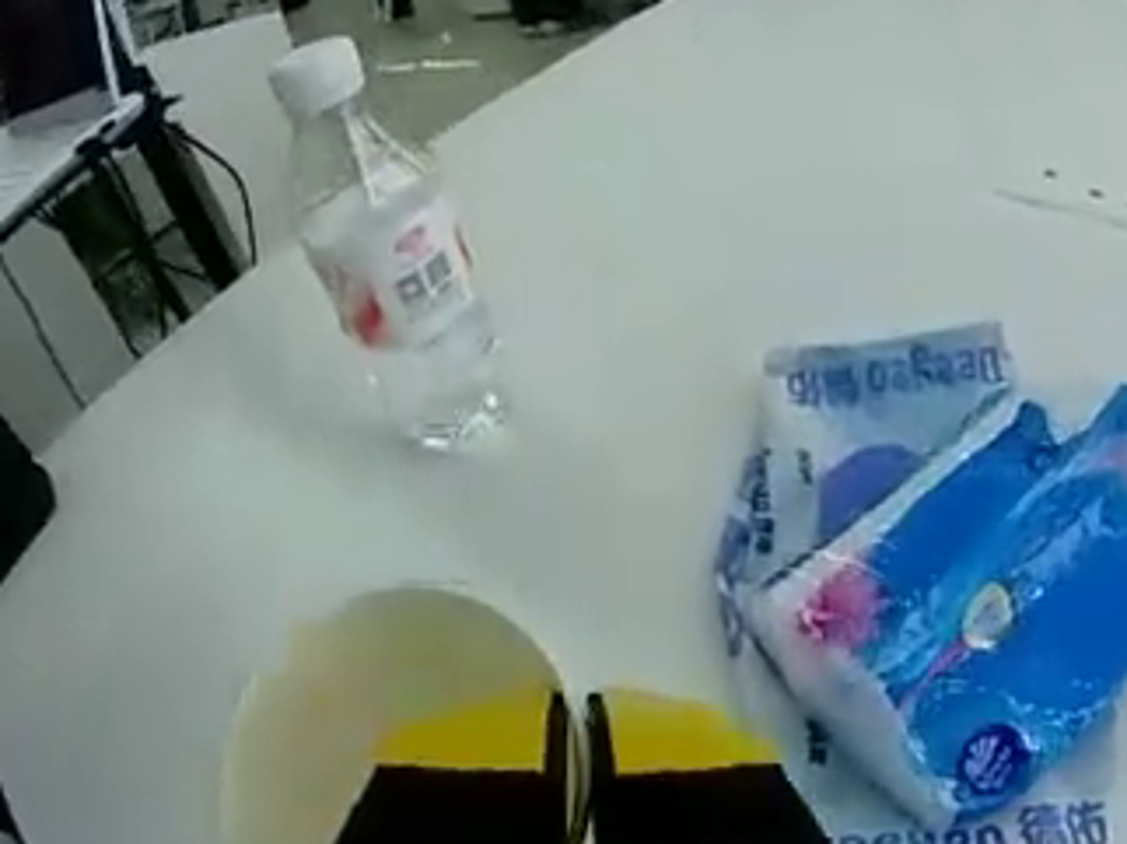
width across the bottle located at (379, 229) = 5.6 centimeters
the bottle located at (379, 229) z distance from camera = 25.0 centimeters
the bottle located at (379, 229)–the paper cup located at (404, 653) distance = 16.4 centimeters
